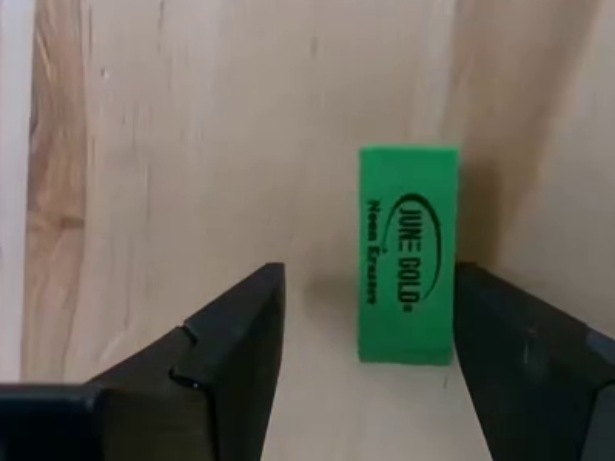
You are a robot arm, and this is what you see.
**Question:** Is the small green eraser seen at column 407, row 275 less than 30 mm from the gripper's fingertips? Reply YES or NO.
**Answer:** YES.

